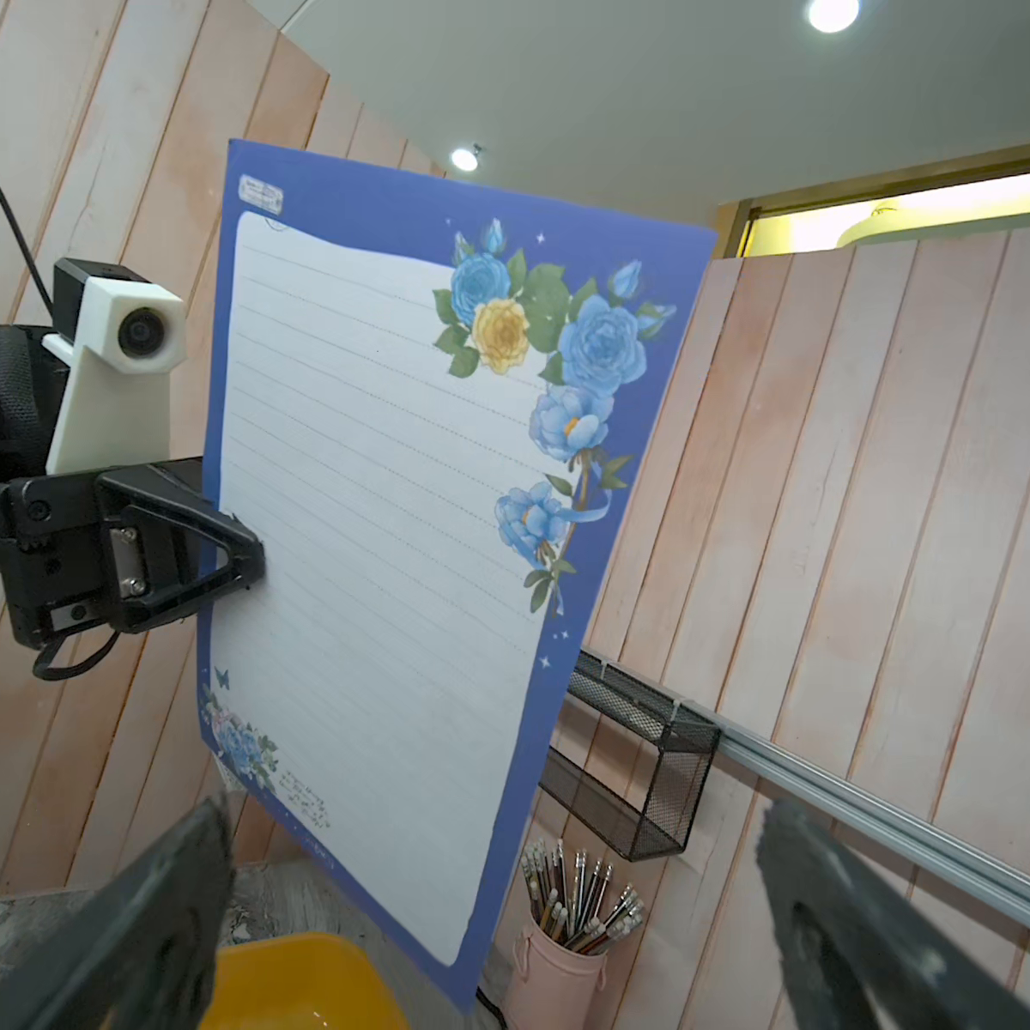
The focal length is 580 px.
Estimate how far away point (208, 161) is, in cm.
63.1
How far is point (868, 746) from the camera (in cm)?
56.9
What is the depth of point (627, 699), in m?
0.602
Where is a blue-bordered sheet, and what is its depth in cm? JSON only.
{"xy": [454, 327], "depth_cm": 16.8}
